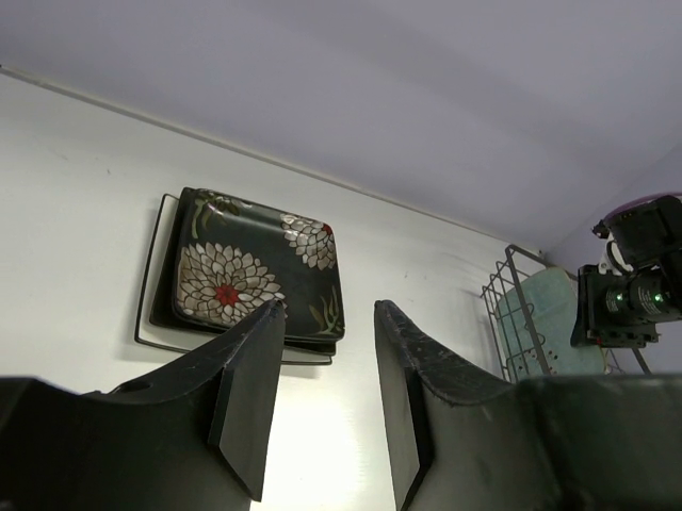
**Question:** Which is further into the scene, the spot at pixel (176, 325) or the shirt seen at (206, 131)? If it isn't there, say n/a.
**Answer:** n/a

**Question:** How far apart, point to point, are the spot at pixel (301, 148) and the spot at pixel (482, 433)? [cm]
**Answer:** Close to 74.1 cm.

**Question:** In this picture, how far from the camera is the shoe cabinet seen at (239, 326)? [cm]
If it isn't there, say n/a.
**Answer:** n/a

**Question:** Depth to the spot at pixel (263, 421), please. [cm]
**Answer:** I'd say 11.4 cm.

**Question:** Do you see a flowered plate anywhere?
**Answer:** Yes.

